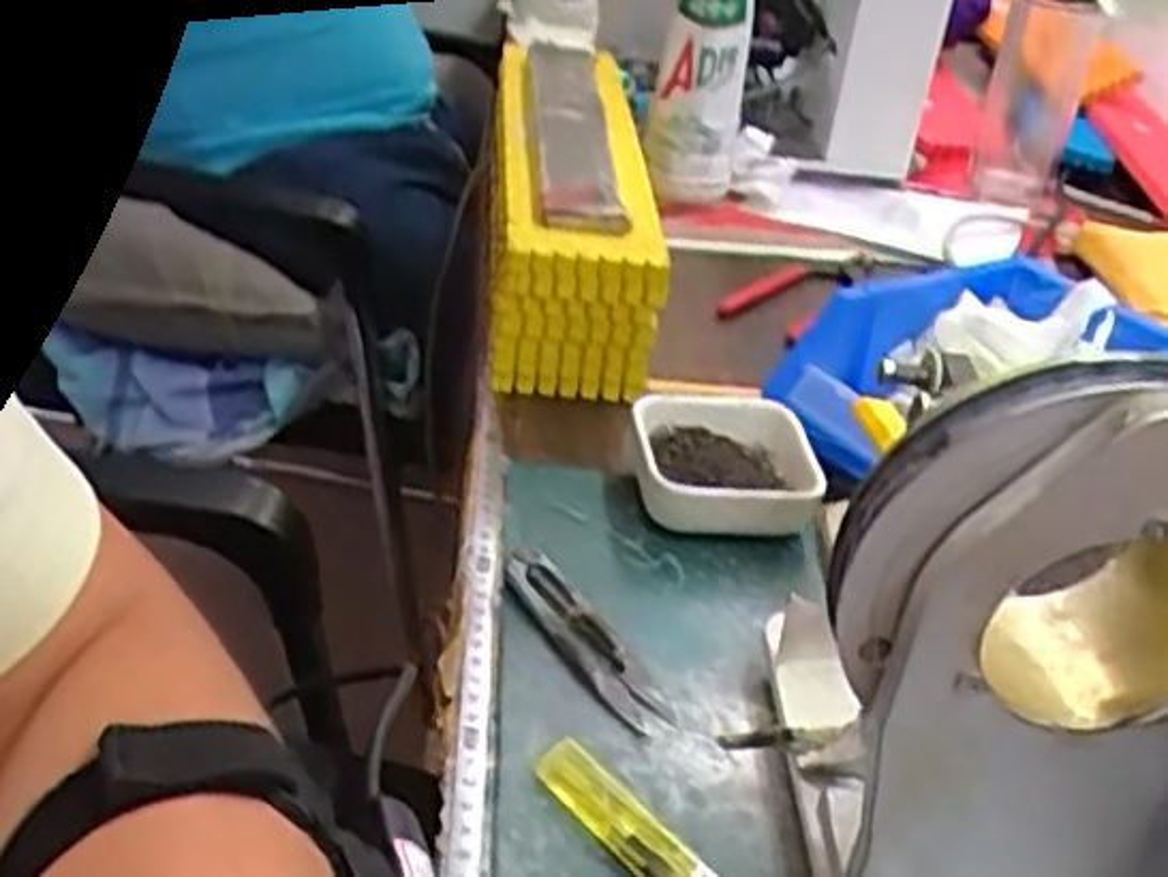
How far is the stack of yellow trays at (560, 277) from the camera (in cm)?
75.0
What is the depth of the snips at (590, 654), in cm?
49.0
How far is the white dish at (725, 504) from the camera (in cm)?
59.0
